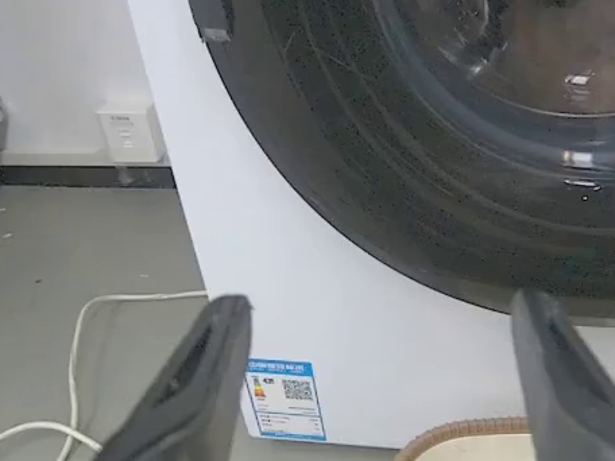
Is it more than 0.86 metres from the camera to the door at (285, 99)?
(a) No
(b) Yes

(a) No

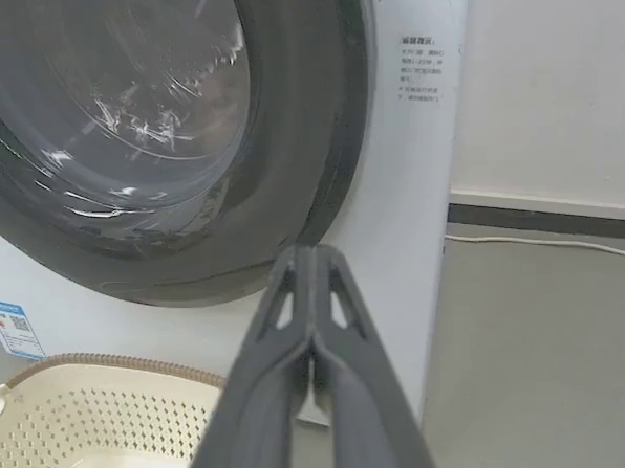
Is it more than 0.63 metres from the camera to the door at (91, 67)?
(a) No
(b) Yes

(a) No

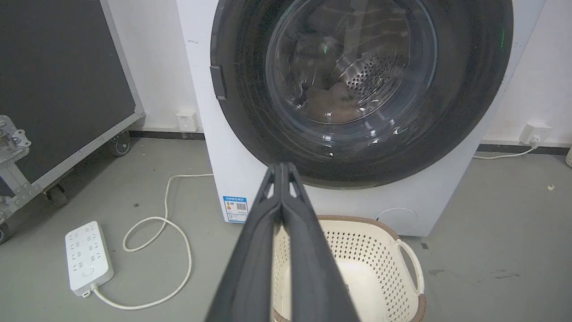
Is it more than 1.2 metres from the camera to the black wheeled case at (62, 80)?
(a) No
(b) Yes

(a) No

